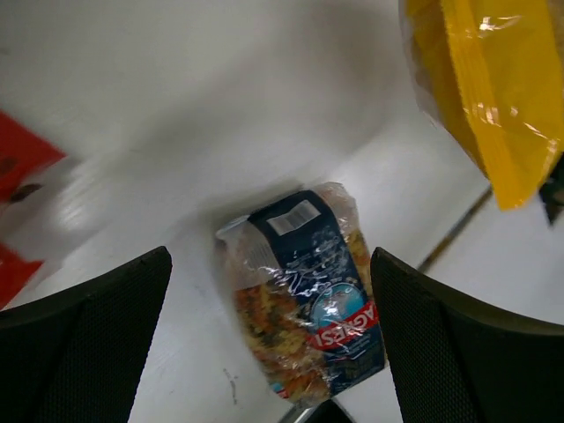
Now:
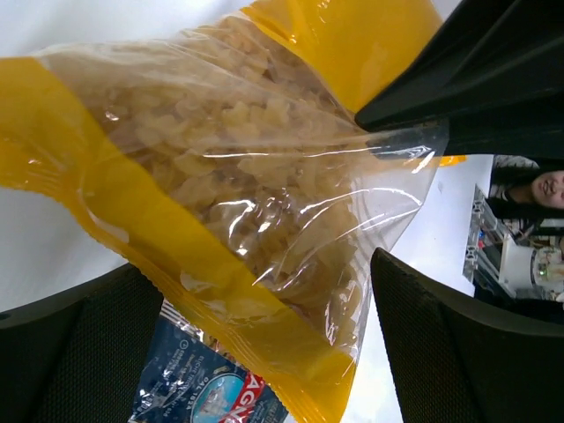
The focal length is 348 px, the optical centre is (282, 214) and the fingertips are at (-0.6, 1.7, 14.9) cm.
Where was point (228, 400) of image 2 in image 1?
[347, 310]
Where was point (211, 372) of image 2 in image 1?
[345, 276]
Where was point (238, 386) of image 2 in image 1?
[358, 304]
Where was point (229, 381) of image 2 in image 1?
[354, 294]
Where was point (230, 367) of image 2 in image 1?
[359, 285]
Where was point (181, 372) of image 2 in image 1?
[325, 258]
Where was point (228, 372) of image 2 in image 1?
[356, 287]
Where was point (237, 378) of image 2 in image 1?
[360, 297]
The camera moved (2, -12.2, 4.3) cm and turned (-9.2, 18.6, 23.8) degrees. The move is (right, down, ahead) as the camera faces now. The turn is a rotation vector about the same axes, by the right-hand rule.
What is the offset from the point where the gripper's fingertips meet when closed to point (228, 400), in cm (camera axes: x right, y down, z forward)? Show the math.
Same point in image 1: (347, 310)
Lens distortion: small
With the camera's turn undone = (347, 310) rotated by (9.2, -18.6, -23.8) degrees = (256, 242)
Shift in y = 242 - 400 = -158 px
Pixels from centre = 242 - 214 = 28 px
Depth = (focal length * move down - pixels from centre * move ahead) / shift = (348 * (-12.2) - 28 * 4.3) / (-158) = (-4245.6 - 120.4) / (-158) = -4366 / (-158) = 27.6 cm
Right of the camera ≈ -4.3 cm
Down from the camera ≈ 14.9 cm
Offset = (right, down, depth) - fingertips = (-4.3, 14.9, 27.6) - (-0.6, 1.7, 14.9) = (-3.7, 13.2, 12.7) cm
Between the fingers? no
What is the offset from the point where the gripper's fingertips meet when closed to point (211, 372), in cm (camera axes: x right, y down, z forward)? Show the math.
Same point in image 1: (345, 276)
Lens distortion: small
With the camera's turn undone = (345, 276) rotated by (9.2, -18.6, -23.8) degrees = (242, 213)
Shift in y = 213 - 372 = -159 px
Pixels from centre = 213 - 214 = -1 px
Depth = (focal length * move down - pixels from centre * move ahead) / shift = (348 * (-12.2) - (-1) * 4.3) / (-159) = (-4245.6 - (-4.3)) / (-159) = -4241.3 / (-159) = 26.7 cm
Right of the camera = (x - centre x) * depth / focal length = (211 - 282) * 26.7 / 348 = -5.4 cm
Down from the camera = (y - centre y) * depth / focal length = (372 - 214) * 26.7 / 348 = 12.1 cm
Offset = (right, down, depth) - fingertips = (-5.4, 12.1, 26.7) - (-0.6, 1.7, 14.9) = (-4.8, 10.4, 11.8) cm
Between the fingers? no
